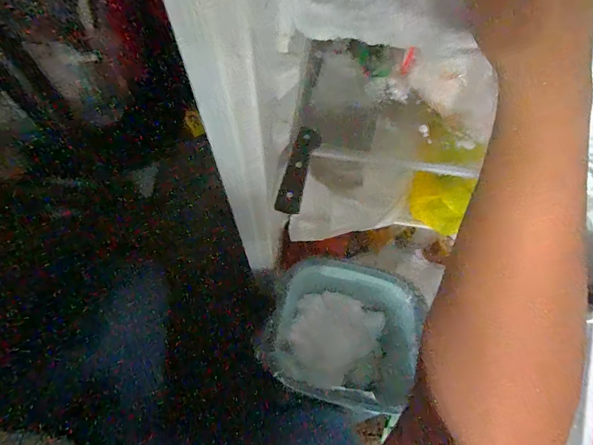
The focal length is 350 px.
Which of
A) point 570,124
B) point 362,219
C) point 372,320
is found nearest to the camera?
point 570,124

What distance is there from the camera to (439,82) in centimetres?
44.8

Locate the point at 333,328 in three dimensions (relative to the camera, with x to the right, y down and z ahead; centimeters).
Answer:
(6.8, 19.5, 64.8)

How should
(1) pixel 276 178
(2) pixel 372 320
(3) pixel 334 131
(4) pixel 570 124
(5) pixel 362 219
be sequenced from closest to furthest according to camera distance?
(4) pixel 570 124 < (1) pixel 276 178 < (3) pixel 334 131 < (5) pixel 362 219 < (2) pixel 372 320

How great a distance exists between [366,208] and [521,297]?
0.33m

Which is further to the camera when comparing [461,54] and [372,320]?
[372,320]

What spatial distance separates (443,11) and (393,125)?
8.65 inches

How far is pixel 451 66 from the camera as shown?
0.43 meters

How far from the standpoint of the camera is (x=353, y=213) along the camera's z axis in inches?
22.00

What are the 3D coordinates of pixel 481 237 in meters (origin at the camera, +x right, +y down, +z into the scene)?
(0.130, 0.010, 0.249)

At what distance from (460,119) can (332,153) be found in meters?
0.18

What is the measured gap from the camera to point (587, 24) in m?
0.22

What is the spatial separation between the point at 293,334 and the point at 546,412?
44.2 centimetres

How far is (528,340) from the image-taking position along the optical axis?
24.0 cm

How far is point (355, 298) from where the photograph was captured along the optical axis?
2.201 feet

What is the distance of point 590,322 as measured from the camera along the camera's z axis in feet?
1.07

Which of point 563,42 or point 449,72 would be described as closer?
point 563,42

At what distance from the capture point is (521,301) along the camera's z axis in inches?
9.50

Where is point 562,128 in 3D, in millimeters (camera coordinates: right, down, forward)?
(168, -59, 222)

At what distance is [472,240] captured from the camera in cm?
25.2

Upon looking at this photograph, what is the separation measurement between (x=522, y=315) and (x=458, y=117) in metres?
0.31

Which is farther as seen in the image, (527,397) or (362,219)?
(362,219)

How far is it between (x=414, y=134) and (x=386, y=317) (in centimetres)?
34.1
